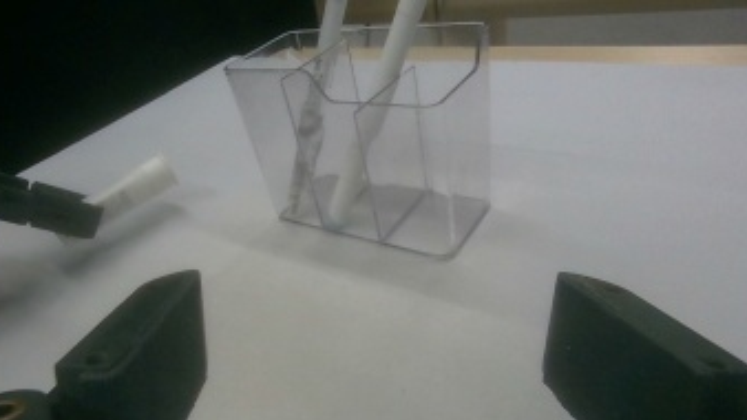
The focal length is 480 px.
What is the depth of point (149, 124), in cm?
52.8
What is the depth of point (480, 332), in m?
0.216
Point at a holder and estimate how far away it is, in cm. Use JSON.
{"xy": [438, 133], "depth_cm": 21.0}
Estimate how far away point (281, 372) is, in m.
0.224
